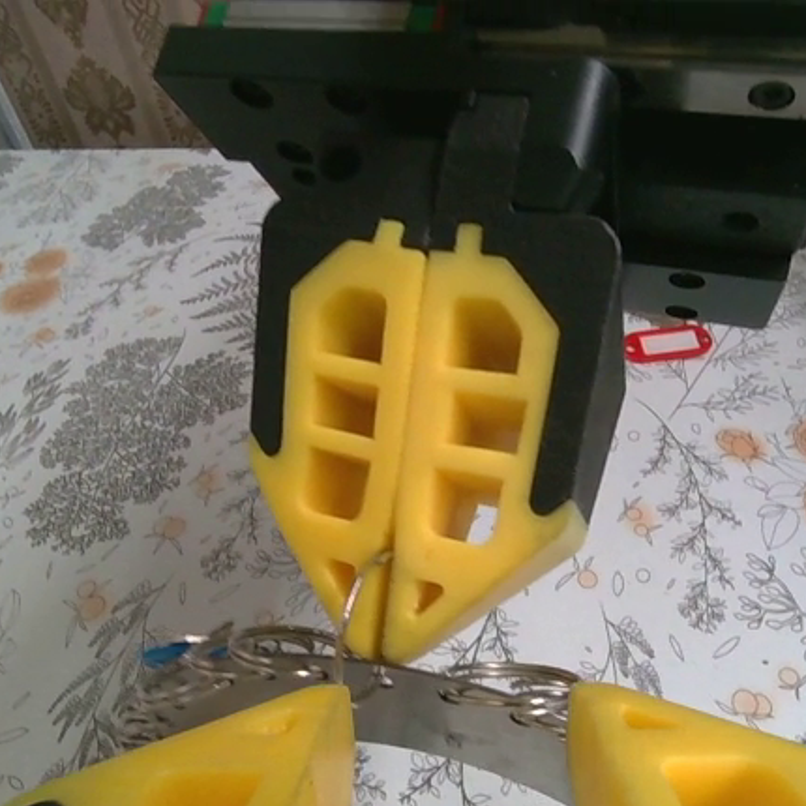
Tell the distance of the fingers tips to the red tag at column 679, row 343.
About 13.2 in
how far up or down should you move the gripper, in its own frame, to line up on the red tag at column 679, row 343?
1.9 in down
